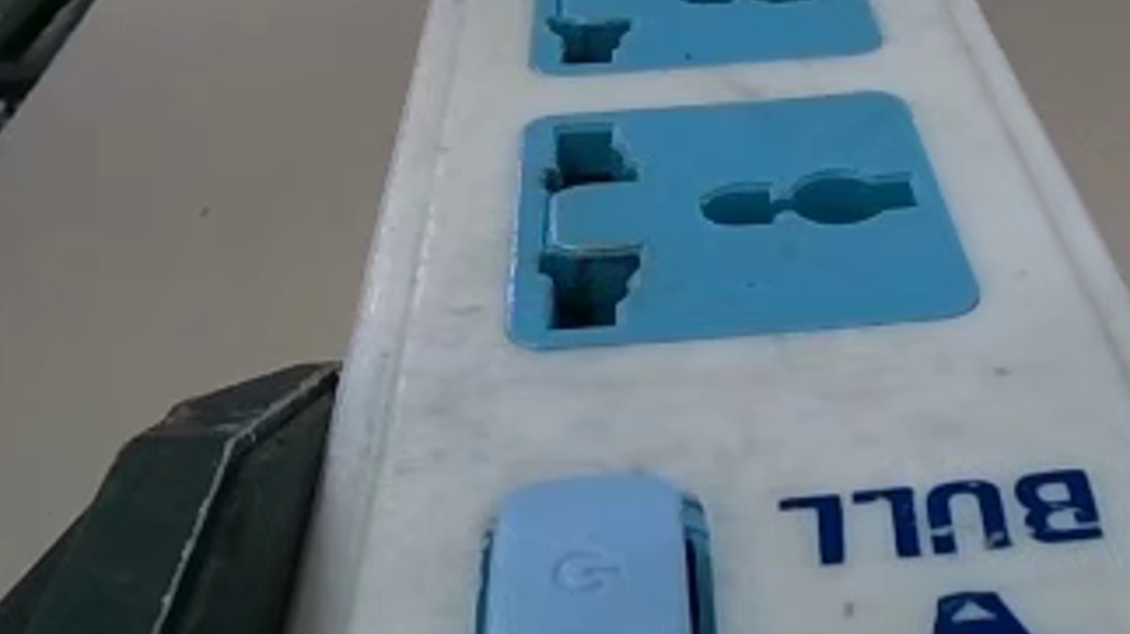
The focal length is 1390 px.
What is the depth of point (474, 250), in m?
0.100
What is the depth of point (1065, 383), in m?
0.082
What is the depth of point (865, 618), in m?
0.069
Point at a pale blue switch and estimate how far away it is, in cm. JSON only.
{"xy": [589, 625], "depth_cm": 6.7}
